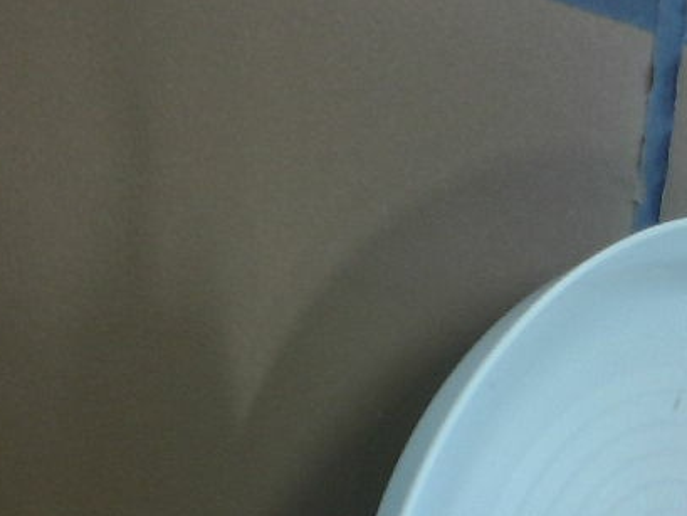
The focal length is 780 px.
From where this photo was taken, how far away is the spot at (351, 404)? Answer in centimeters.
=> It's roughly 16.3 cm from the lens.
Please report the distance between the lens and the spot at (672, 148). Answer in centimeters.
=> I'd say 20.3 cm.
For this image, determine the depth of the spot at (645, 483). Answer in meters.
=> Around 0.194 m.
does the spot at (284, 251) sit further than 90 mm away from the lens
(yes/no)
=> Yes
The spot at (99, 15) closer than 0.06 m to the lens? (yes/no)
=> No
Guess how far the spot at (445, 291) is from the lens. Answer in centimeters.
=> Maybe 17.3 cm.
